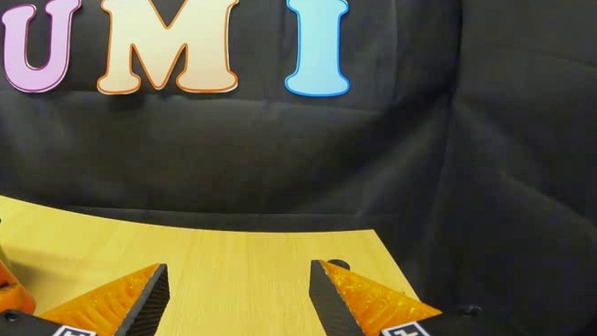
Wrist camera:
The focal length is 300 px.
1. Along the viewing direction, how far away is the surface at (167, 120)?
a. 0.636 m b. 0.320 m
a
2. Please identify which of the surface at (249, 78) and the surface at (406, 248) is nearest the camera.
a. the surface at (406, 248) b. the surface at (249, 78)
b
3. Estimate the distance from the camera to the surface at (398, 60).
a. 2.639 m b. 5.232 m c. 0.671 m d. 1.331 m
c
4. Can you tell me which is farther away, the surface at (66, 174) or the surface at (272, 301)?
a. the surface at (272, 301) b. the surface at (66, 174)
b
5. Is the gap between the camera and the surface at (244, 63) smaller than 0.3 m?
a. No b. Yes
a
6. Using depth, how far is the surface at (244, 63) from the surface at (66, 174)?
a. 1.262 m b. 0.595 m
b
